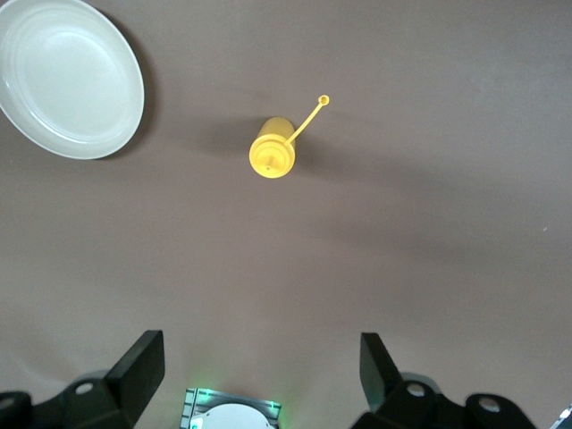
How far into the scene is the spot at pixel (490, 98), counting from the camera? 466 millimeters
depth from camera for the spot at pixel (284, 102) 470 millimeters
Along the viewing direction, how far away is the spot at pixel (192, 178)? 515 millimeters
Depth check: is the spot at pixel (395, 370) in front of the spot at pixel (8, 213) from the camera's point of view? yes
